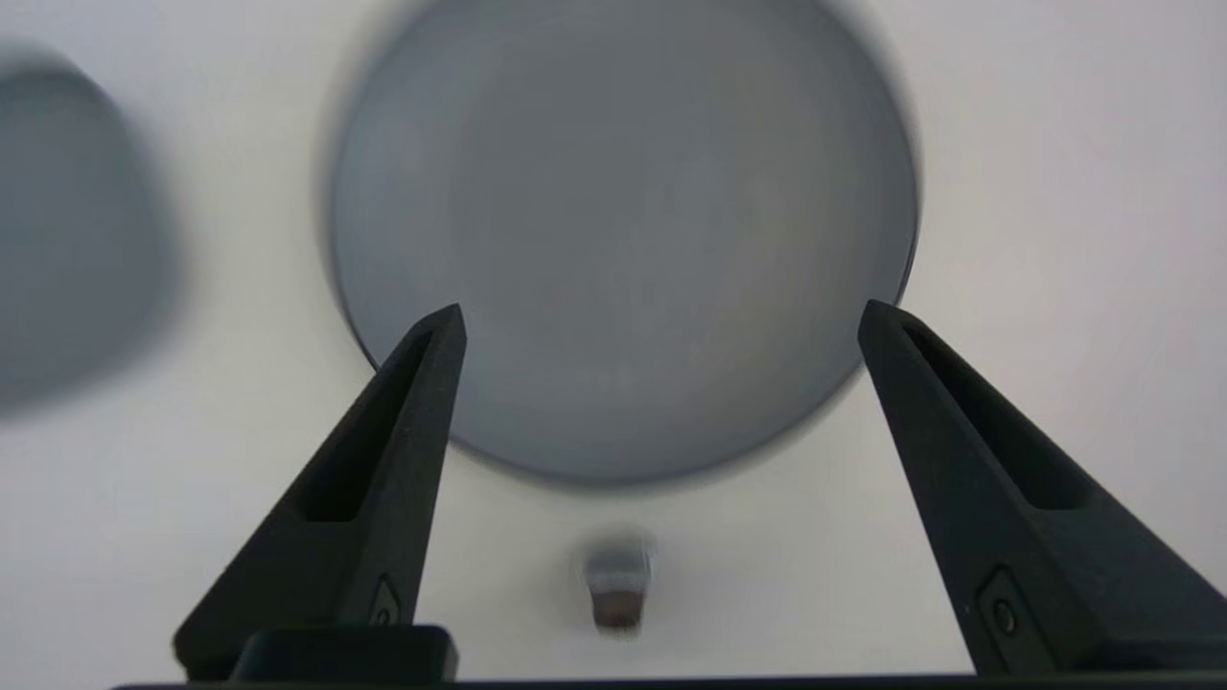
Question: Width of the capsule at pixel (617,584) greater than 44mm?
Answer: no

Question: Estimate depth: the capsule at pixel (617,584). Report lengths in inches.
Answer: 9

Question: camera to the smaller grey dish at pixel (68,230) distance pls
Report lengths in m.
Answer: 0.27

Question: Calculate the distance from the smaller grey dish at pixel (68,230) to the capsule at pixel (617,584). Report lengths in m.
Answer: 0.28

